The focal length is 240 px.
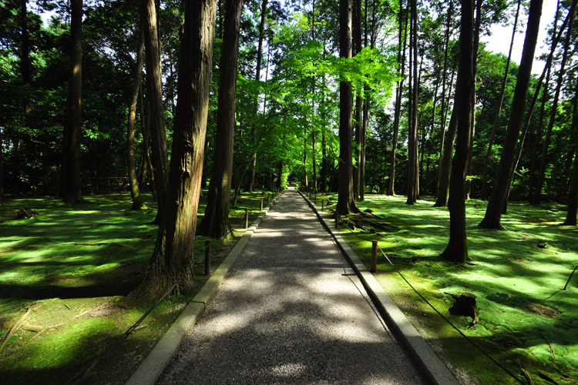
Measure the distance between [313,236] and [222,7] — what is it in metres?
18.9

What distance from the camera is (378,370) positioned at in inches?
104

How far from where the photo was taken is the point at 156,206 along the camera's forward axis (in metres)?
14.8

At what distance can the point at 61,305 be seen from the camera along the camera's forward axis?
363cm

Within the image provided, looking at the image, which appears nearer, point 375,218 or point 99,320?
point 99,320

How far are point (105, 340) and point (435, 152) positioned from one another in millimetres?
37999

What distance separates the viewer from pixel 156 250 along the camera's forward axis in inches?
160

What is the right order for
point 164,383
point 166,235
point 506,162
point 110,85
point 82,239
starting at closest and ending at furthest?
1. point 164,383
2. point 166,235
3. point 82,239
4. point 506,162
5. point 110,85

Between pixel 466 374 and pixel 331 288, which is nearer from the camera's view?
pixel 466 374

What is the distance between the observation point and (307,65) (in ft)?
35.0

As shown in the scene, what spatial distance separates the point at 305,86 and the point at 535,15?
894 centimetres

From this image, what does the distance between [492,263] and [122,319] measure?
7.93 metres

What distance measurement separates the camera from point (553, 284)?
15.9ft

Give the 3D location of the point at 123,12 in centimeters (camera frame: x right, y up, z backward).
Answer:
(-937, 1020, -1338)

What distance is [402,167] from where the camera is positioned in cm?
3812

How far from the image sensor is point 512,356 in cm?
275

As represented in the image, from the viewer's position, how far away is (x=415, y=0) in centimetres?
1672

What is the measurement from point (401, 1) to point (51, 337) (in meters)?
25.0

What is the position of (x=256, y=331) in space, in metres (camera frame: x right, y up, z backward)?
(-0.45, -1.93, -3.27)

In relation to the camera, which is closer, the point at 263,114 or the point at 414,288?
the point at 414,288

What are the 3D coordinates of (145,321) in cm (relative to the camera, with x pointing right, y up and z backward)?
(-202, -181, -331)

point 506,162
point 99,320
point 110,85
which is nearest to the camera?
point 99,320

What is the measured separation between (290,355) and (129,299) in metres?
2.73
